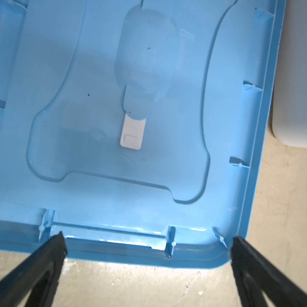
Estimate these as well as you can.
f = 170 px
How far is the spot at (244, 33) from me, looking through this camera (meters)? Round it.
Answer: 0.18 m
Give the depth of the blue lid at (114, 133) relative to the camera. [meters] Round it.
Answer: 0.15 m
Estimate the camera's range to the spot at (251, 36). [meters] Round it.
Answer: 0.18 m
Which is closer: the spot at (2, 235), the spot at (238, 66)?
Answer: the spot at (2, 235)
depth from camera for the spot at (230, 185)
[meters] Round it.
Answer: 0.18 m
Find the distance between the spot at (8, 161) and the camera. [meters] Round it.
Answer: 0.13 m
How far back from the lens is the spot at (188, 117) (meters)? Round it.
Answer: 0.16 m
